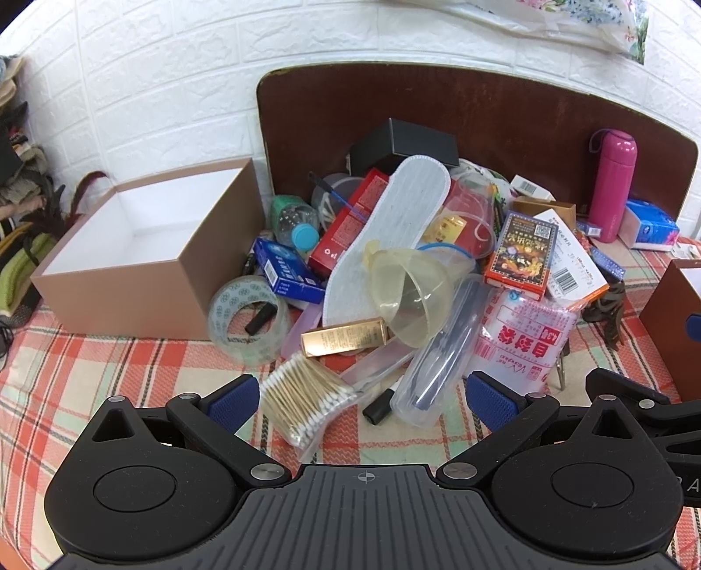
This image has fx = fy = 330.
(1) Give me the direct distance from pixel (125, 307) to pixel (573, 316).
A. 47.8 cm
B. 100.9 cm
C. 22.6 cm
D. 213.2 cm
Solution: A. 47.8 cm
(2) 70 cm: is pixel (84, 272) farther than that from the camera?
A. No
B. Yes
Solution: A. No
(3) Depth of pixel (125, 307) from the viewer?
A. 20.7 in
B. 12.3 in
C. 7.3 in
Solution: B. 12.3 in
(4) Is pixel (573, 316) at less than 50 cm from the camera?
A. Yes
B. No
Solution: A. Yes
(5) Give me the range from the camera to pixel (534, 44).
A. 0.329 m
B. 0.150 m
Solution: A. 0.329 m
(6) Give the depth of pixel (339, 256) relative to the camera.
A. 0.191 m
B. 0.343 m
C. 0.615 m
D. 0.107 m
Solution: B. 0.343 m
